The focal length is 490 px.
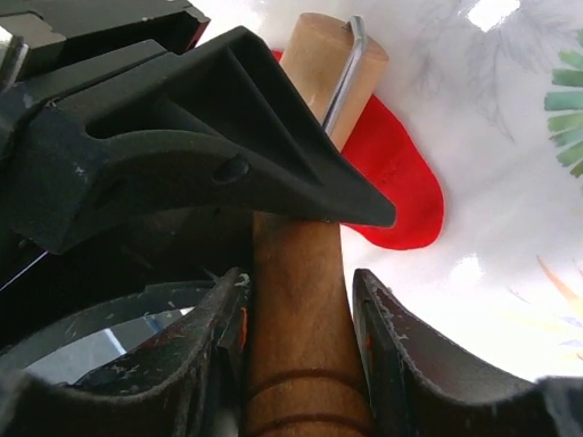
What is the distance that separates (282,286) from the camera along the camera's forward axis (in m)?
0.12

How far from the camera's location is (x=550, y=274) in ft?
0.68

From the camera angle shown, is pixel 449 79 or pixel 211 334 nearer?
pixel 211 334

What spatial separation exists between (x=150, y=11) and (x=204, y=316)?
0.257 ft

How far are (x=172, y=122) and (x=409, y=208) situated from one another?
152 millimetres

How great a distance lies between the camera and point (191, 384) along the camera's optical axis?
2.82 inches

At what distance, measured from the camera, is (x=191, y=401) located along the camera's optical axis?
0.07 metres

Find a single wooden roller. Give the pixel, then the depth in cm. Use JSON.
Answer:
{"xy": [297, 312], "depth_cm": 11.7}

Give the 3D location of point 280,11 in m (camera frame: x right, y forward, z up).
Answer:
(-0.005, 0.237, 0.100)

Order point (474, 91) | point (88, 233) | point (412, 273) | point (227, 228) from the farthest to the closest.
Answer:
point (412, 273)
point (474, 91)
point (227, 228)
point (88, 233)

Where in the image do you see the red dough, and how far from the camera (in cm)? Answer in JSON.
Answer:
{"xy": [399, 179], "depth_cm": 23.1}

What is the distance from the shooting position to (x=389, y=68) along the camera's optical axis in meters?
0.22

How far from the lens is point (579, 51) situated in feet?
0.57

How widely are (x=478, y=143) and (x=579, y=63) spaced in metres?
0.05

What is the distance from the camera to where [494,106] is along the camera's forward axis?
0.20 metres

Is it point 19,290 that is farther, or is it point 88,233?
point 19,290

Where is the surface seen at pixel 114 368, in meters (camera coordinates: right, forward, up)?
(-0.028, 0.079, -0.023)

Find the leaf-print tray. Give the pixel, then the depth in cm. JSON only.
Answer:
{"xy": [542, 231], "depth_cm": 20.3}

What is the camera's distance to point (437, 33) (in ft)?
0.66

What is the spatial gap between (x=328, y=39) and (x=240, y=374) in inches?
4.36
